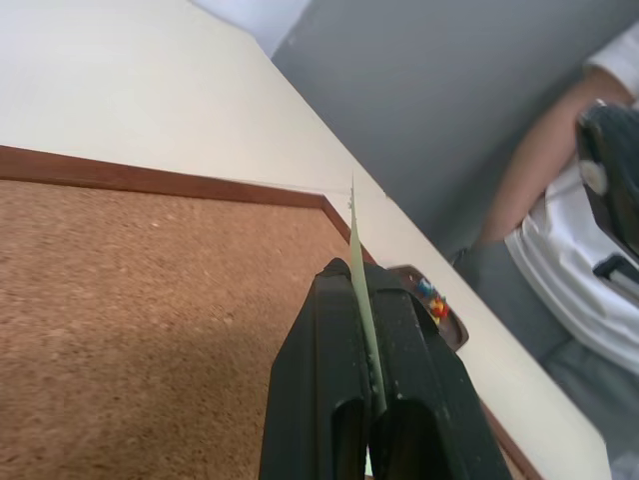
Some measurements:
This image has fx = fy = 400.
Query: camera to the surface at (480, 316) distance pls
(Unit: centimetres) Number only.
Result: 53
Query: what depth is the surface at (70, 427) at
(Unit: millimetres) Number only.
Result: 108
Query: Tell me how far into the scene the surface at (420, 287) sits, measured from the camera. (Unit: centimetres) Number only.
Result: 37
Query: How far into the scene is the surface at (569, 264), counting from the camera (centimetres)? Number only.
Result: 61
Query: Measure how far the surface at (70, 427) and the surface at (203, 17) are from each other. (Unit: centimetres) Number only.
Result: 60
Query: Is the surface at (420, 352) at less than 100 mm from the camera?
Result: Yes
